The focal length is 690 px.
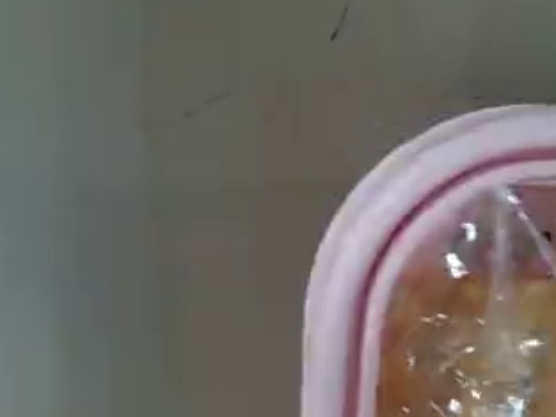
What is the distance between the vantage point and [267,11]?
0.942ft

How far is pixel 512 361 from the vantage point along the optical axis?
180 mm

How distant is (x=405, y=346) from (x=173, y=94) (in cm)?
16.5

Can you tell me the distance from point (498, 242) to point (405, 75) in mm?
143

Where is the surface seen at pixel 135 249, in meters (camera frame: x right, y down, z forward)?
(-0.062, 0.018, 0.297)

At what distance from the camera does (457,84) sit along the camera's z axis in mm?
290

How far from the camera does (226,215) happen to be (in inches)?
11.63

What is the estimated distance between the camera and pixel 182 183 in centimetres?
29.4

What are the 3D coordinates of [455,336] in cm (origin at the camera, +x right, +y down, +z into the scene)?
(4.4, 3.2, 16.9)

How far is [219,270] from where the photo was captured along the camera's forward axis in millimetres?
298

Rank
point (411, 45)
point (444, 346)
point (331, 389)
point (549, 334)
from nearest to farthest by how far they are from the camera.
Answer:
1. point (331, 389)
2. point (444, 346)
3. point (549, 334)
4. point (411, 45)

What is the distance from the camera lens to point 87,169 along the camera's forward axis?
0.293m

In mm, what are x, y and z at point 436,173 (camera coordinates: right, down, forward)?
(32, -7, 143)

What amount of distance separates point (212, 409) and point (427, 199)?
19.5cm

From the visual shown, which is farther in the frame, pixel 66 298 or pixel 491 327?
pixel 66 298

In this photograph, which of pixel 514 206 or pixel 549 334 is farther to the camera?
pixel 549 334

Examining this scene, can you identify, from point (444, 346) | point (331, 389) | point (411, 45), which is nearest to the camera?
point (331, 389)

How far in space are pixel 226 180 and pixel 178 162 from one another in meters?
0.022

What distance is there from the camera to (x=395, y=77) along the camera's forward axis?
0.290 meters

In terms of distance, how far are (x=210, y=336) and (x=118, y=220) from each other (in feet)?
0.211

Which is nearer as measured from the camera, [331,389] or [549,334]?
[331,389]

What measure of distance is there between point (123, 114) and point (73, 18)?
0.043 m

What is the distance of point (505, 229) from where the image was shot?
160 millimetres
